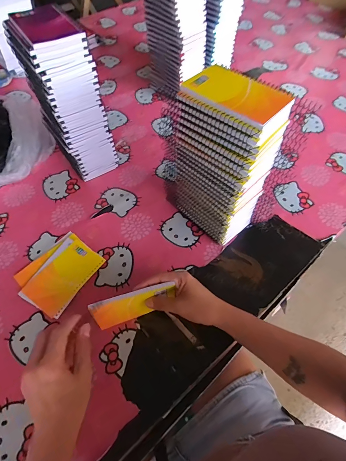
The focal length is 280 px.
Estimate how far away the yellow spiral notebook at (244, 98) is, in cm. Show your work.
Endpoints: (181, 84), (293, 99)
Real size ≈ 14.8 cm
Size in pixels = √((293 − 181)² + (99 − 84)²) = 113 px
Depth = focal length × real size / size in pixels = 280 × 14.8 / 113 = 36.7 cm
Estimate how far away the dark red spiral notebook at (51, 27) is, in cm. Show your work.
Endpoints: (19, 38), (82, 28)
Real size ≈ 10.3 cm
Size in pixels = √((82 − 19)² + (38 − 28)²) = 64 px
Depth = focal length × real size / size in pixels = 280 × 10.3 / 64 = 45.1 cm
